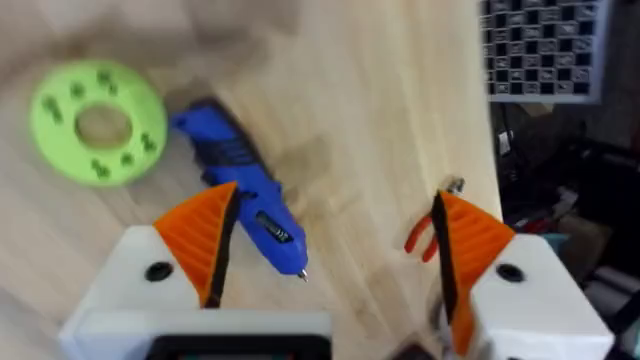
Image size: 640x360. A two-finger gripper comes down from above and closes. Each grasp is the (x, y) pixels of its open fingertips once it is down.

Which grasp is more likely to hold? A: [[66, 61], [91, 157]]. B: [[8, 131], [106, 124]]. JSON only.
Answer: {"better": "B", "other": "finger_hits_object"}

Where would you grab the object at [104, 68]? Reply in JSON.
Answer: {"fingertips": [[95, 116], [135, 191]]}

